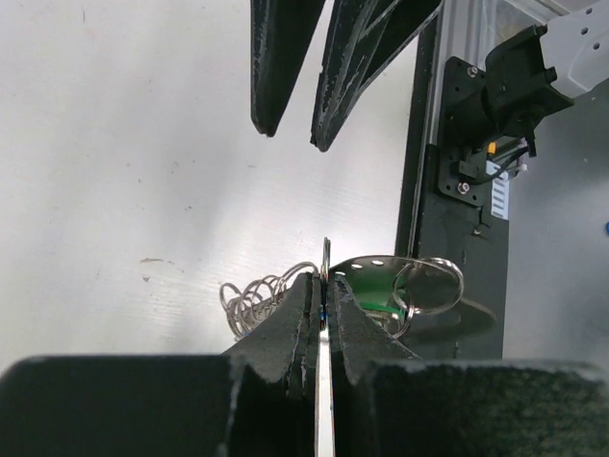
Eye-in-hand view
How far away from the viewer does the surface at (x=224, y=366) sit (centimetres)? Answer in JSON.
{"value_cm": 3.4}

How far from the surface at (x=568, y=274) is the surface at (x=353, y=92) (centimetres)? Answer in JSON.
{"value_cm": 52.2}

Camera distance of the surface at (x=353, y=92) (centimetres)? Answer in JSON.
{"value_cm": 15.0}

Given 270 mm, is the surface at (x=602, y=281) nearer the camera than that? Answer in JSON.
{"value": false}

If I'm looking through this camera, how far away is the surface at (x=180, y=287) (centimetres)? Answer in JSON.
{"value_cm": 36.5}

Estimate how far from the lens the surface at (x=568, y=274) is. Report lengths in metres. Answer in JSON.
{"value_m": 0.535}

